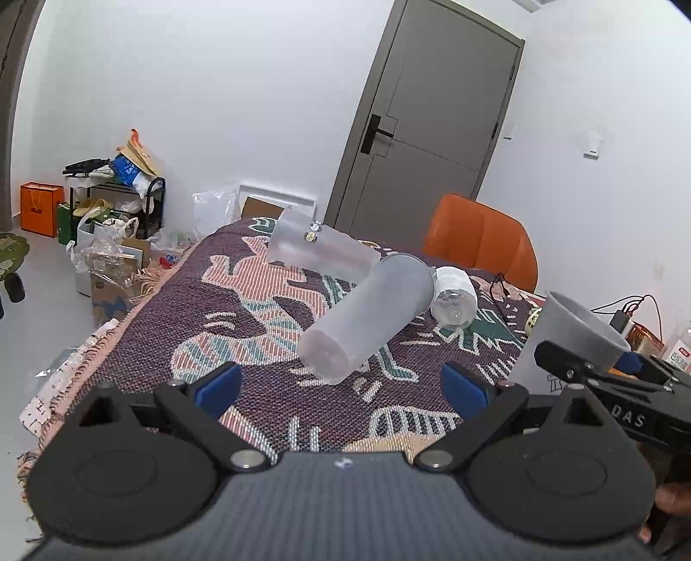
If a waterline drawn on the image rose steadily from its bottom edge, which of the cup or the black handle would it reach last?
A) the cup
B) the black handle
B
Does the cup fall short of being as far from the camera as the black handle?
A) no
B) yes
B
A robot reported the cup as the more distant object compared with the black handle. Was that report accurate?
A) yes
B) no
B
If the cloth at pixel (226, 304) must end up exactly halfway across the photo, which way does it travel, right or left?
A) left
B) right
B
